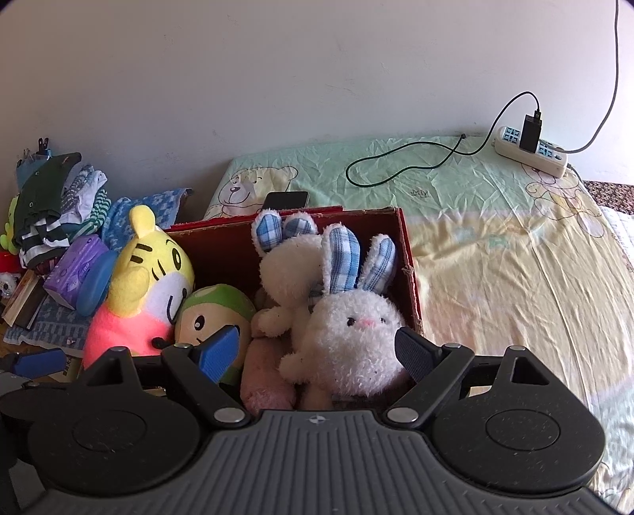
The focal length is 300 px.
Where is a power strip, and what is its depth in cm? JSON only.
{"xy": [528, 160], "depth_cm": 45.8}
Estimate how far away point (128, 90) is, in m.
0.49
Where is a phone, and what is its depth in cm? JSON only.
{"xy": [285, 200], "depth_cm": 47.8}
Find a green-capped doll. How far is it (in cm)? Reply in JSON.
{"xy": [214, 313], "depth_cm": 24.0}
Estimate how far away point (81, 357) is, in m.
0.36
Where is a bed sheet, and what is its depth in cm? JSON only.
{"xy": [495, 246], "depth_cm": 35.8}
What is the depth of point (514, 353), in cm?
7.8
